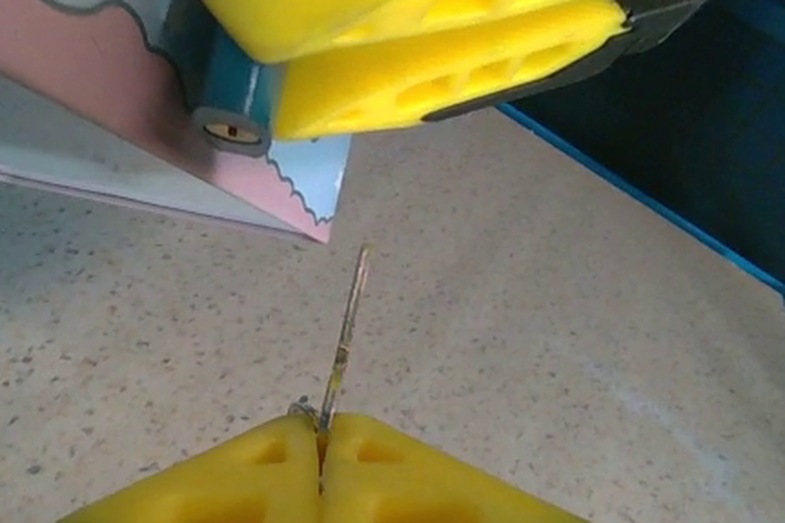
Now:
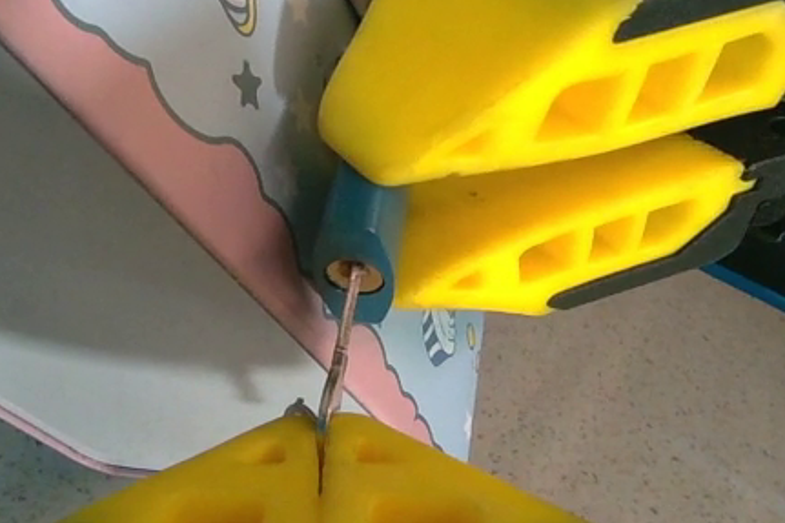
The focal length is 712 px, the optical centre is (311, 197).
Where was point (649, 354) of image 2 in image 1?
[555, 243]
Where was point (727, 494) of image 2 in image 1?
[614, 366]
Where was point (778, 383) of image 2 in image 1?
[662, 280]
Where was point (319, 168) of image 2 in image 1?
moved
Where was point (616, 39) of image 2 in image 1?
moved
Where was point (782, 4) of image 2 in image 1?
moved
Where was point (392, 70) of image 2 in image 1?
moved
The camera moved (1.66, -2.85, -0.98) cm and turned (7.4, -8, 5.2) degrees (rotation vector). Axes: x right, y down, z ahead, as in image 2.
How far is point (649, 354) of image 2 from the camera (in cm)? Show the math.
Match in image 1: (555, 243)
Lens distortion: small
Without the rotation = (555, 243) rotated by (-7.4, 8, -5.2) degrees = (685, 313)
Parallax in y = 313 - 354 = -41 px
Pixels from centre = 313 - 197 = 116 px
Depth = (focal length * move down - pixels from centre * move ahead) / parallax = (712 * (-2.85) - 116 * (-0.98)) / (-41) = (-2029.2 - (-113.68)) / (-41) = -1915.52 / (-41) = 46.7 cm
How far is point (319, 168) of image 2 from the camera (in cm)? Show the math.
Match in image 1: it moved, so can't triangulate
Depth: about 11.2 cm
